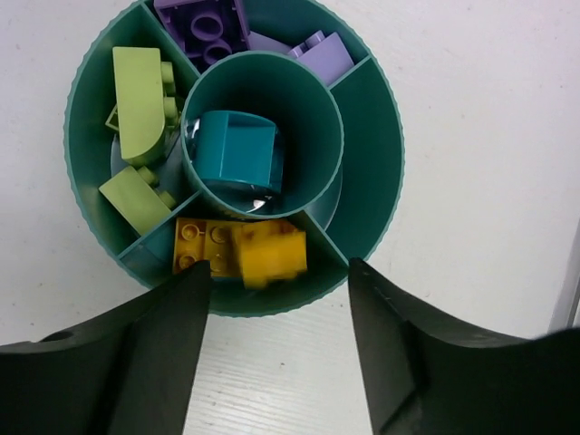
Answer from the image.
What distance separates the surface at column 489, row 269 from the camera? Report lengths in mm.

312

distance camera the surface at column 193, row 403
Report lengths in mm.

241

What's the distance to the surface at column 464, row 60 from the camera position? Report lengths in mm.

302

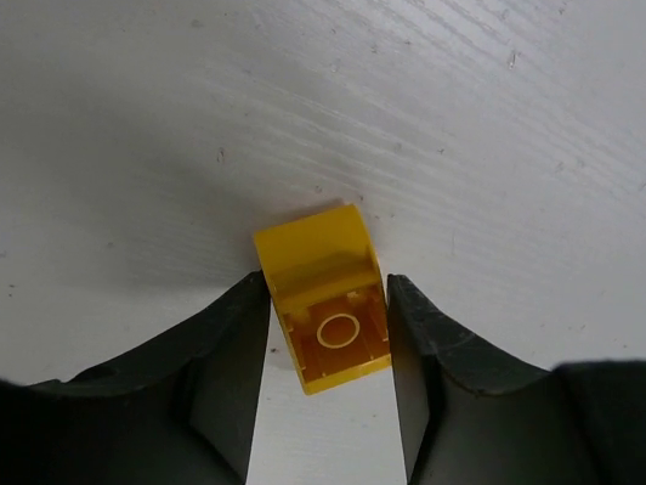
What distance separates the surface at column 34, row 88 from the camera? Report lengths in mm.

113

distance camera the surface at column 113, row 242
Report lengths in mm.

137

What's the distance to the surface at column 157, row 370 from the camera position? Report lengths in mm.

78

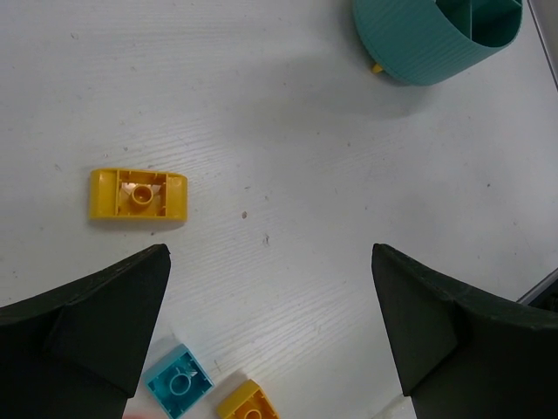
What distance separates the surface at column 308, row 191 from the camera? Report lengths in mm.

303

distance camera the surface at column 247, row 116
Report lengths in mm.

287

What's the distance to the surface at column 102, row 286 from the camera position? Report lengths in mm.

97

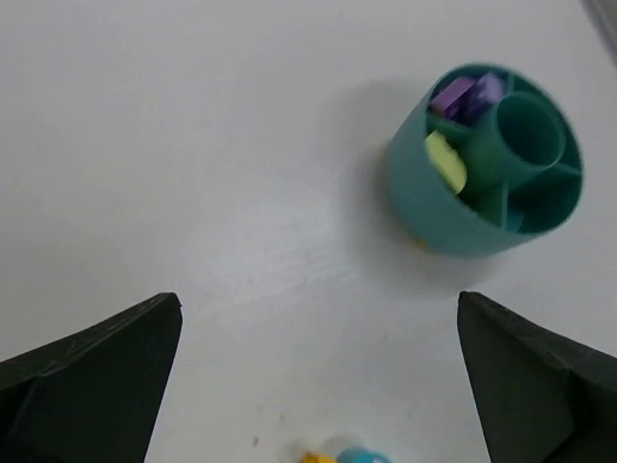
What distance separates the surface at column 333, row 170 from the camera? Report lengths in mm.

423

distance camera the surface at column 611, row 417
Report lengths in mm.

64

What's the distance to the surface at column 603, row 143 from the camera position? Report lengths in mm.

533

